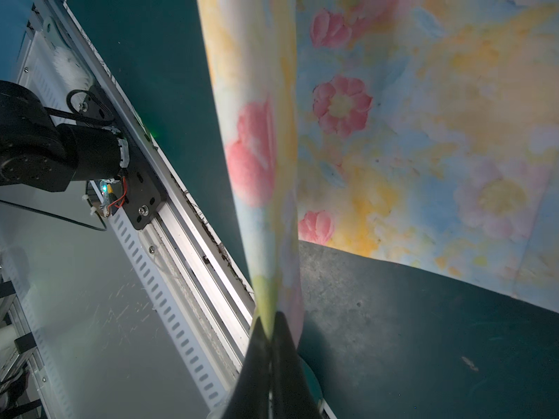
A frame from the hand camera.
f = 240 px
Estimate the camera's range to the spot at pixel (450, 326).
0.191 m
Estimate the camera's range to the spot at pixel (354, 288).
0.214 m
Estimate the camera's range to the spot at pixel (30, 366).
0.495 m
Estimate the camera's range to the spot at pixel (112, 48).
0.296 m
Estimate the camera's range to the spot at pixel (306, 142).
0.212 m
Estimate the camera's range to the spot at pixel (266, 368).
0.070 m
